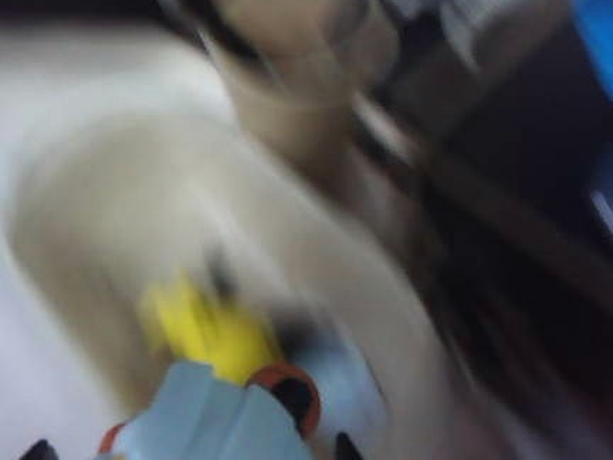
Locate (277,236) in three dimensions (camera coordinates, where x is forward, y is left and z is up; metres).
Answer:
(0.275, 0.012, -0.003)

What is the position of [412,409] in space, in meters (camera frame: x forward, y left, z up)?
(0.235, -0.037, -0.063)

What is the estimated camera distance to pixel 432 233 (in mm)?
221

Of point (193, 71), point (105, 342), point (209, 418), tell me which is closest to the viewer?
point (209, 418)

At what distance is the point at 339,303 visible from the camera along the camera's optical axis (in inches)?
10.59

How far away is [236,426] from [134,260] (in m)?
0.22

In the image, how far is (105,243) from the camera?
301 mm

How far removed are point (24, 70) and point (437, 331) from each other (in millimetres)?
303

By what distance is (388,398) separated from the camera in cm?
25.1

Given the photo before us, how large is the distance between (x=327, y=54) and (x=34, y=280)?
160 millimetres

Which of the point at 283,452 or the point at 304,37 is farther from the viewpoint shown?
the point at 304,37

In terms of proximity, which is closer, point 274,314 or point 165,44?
point 274,314

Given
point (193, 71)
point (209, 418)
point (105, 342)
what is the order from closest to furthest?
point (209, 418), point (105, 342), point (193, 71)

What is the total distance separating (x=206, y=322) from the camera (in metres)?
0.27

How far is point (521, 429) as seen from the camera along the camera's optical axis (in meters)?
0.26

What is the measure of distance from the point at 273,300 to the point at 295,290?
0.039 ft

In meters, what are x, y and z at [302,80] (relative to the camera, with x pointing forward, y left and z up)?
(0.262, 0.001, 0.061)

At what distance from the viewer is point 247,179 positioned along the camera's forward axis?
0.920ft

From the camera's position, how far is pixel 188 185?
11.93 inches

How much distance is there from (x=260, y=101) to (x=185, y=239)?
8.5 centimetres

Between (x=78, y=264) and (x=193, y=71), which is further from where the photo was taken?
(x=193, y=71)

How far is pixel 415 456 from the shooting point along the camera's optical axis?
0.26m
